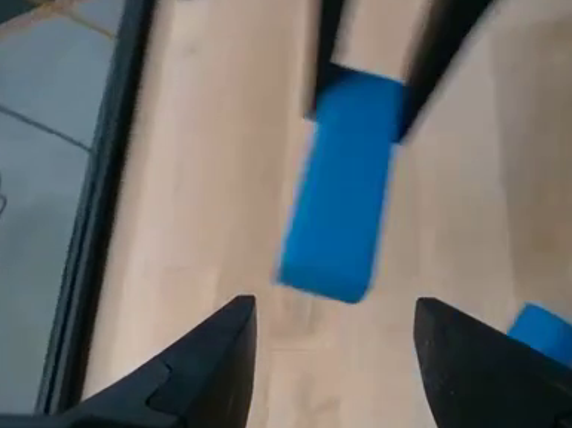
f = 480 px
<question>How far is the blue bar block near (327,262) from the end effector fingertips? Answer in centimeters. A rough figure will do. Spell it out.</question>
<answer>two centimetres</answer>
